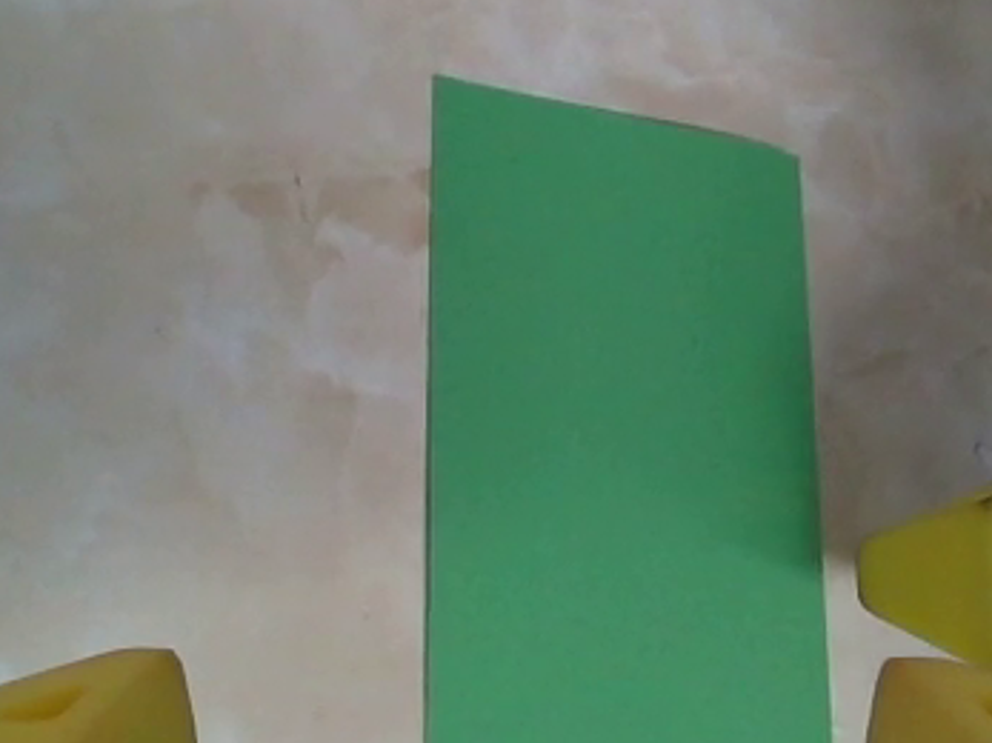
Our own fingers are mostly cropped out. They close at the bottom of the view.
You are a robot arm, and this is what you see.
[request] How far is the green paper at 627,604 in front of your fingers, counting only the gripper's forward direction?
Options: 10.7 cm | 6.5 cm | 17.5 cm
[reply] 10.7 cm
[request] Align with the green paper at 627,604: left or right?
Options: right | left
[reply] right
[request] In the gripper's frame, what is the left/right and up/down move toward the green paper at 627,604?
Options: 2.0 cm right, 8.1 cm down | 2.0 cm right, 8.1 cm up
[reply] 2.0 cm right, 8.1 cm down
